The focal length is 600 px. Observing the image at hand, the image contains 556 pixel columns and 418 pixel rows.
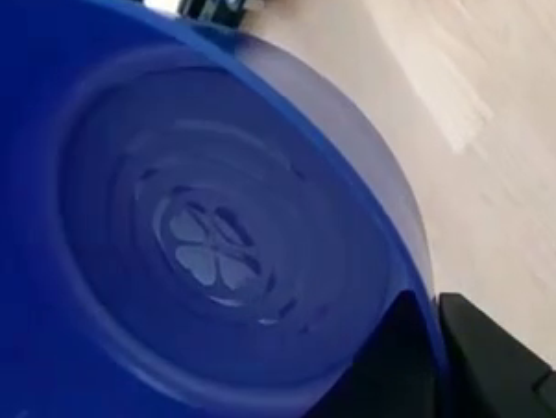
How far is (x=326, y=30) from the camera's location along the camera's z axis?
41.4 centimetres

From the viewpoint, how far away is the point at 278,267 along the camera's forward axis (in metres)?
0.139

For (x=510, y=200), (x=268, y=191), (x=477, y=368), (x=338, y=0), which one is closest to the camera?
(x=477, y=368)

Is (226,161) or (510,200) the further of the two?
(510,200)

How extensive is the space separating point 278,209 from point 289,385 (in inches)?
1.62

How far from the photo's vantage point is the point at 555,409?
61 millimetres

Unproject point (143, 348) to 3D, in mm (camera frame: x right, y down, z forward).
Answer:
(-31, 33, 150)

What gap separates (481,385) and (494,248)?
24.2 cm

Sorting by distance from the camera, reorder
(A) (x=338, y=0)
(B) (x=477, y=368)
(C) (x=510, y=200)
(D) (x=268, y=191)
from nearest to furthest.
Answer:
(B) (x=477, y=368)
(D) (x=268, y=191)
(C) (x=510, y=200)
(A) (x=338, y=0)

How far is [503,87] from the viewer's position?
0.290 meters

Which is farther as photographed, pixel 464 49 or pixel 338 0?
pixel 338 0

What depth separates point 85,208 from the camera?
14.7 cm

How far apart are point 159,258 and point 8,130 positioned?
0.041 metres

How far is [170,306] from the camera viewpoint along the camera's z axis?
14.9 centimetres

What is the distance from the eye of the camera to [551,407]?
61 mm

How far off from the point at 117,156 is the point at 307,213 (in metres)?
0.045

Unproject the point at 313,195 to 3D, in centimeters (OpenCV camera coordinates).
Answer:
(0.8, -0.3, 12.8)

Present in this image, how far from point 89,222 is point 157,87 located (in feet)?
0.124

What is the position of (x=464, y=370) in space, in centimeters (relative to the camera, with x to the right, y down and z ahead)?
(2.5, 2.1, 7.6)

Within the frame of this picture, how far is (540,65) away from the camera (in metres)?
0.270

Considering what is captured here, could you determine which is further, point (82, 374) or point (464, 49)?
point (464, 49)

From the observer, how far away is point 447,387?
8.3 cm
